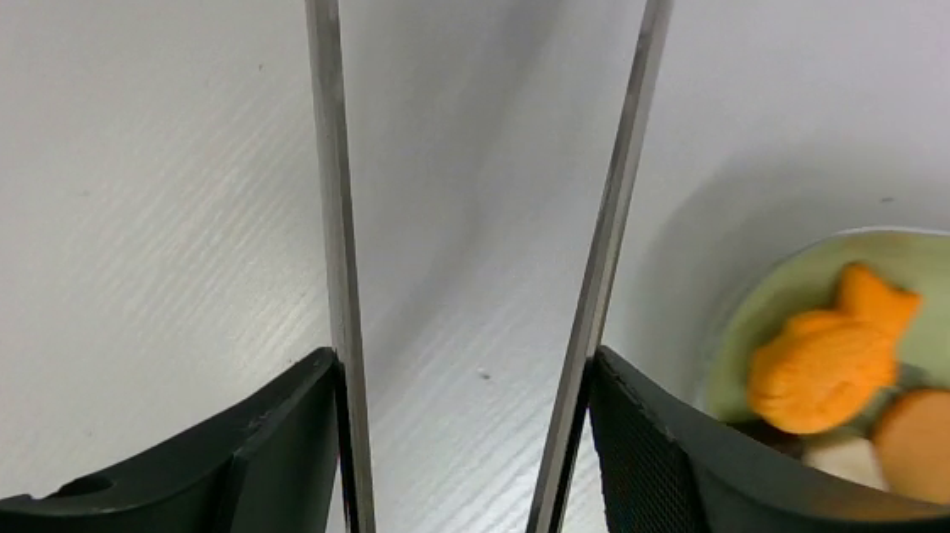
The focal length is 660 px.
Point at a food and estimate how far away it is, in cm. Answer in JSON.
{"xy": [830, 357], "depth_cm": 20.0}
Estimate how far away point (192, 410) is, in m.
0.213
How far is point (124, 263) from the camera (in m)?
0.205
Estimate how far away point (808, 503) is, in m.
0.069
